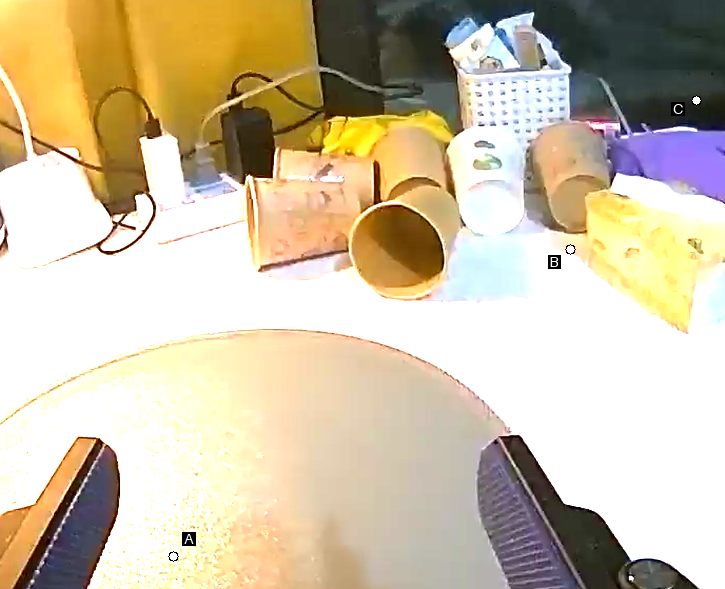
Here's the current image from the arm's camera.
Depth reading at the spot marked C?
0.949m

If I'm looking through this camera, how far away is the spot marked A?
0.268m

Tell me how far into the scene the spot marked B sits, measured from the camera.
0.491m

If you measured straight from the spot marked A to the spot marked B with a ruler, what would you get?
0.367m

